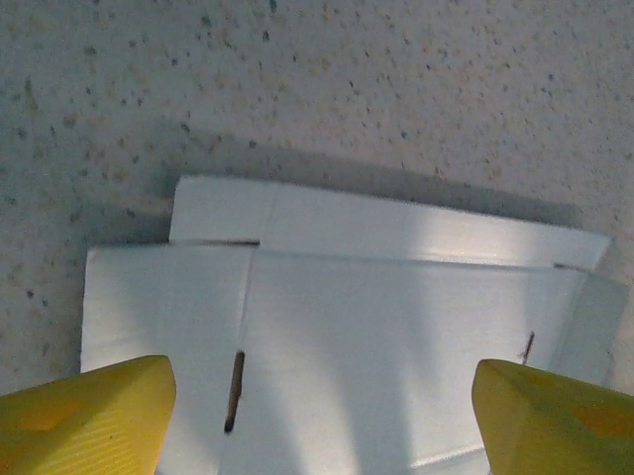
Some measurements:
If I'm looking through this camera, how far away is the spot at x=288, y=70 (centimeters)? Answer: Roughly 15 centimeters from the viewpoint.
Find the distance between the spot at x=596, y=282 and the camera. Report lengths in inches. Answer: It's roughly 11 inches from the lens.
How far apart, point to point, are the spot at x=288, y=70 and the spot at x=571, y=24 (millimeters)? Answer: approx 181 millimeters
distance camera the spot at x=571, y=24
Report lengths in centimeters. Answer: It's 22 centimeters away.
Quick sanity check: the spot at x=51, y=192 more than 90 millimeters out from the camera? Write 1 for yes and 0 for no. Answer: 1
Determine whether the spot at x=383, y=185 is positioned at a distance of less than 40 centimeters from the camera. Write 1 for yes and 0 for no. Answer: 1
